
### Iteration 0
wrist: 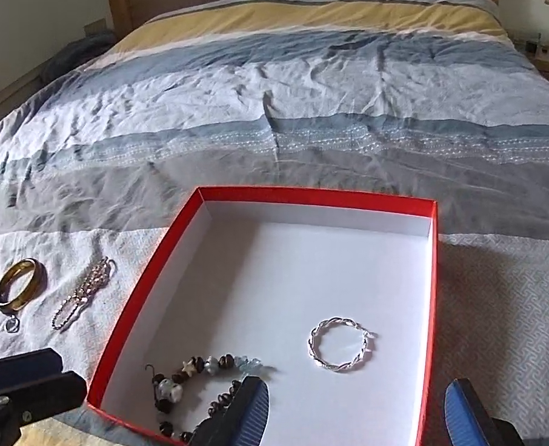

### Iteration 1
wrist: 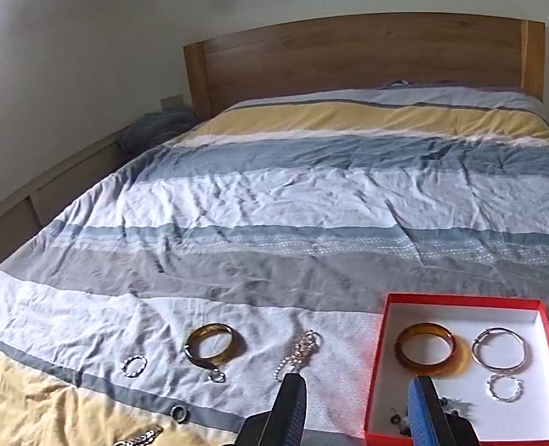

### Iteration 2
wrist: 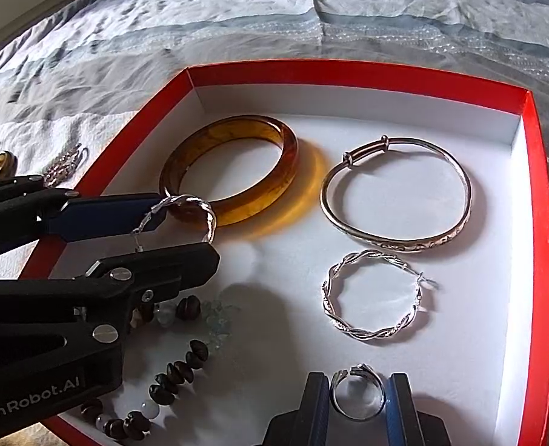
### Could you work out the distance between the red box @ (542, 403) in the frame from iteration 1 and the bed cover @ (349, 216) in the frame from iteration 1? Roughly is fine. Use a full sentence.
Measured in 3D, the distance from the red box @ (542, 403) in the frame from iteration 1 to the bed cover @ (349, 216) in the frame from iteration 1 is 528 mm.

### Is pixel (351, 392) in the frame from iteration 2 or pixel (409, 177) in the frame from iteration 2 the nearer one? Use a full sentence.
Out of pixel (351, 392) in the frame from iteration 2 and pixel (409, 177) in the frame from iteration 2, closest to the camera is pixel (351, 392) in the frame from iteration 2.

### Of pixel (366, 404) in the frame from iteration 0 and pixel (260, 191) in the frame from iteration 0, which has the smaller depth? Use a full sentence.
Looking at pixel (366, 404) in the frame from iteration 0 and pixel (260, 191) in the frame from iteration 0, the camera sits closer to pixel (366, 404) in the frame from iteration 0.

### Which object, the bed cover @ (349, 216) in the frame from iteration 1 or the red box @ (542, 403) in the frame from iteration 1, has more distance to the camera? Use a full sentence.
When the bed cover @ (349, 216) in the frame from iteration 1 and the red box @ (542, 403) in the frame from iteration 1 are compared by camera distance, the farther is the bed cover.

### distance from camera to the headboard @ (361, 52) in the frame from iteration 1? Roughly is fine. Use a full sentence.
The headboard @ (361, 52) in the frame from iteration 1 has a depth from the camera of 1671 mm.

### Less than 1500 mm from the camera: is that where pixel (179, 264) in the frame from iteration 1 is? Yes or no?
Yes

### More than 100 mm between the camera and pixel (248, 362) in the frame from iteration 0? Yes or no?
Yes

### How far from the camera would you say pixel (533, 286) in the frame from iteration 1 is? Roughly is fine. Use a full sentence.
Looking through the camera, pixel (533, 286) in the frame from iteration 1 is about 442 mm away.

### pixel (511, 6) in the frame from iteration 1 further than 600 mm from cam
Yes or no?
Yes

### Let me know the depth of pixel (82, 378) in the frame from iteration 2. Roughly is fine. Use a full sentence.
In camera coordinates, pixel (82, 378) in the frame from iteration 2 has a depth of 77 mm.

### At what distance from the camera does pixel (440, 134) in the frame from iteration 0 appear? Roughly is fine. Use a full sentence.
The z-distance from the camera to pixel (440, 134) in the frame from iteration 0 is 444 mm.

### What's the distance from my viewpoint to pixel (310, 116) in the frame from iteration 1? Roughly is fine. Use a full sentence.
Measured from the camera, pixel (310, 116) in the frame from iteration 1 is 1480 mm away.

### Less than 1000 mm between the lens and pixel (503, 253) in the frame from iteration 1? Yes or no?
Yes

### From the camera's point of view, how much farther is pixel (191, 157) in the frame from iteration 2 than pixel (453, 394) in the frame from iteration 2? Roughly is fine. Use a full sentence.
Relative to pixel (453, 394) in the frame from iteration 2, pixel (191, 157) in the frame from iteration 2 is further back by 108 mm.

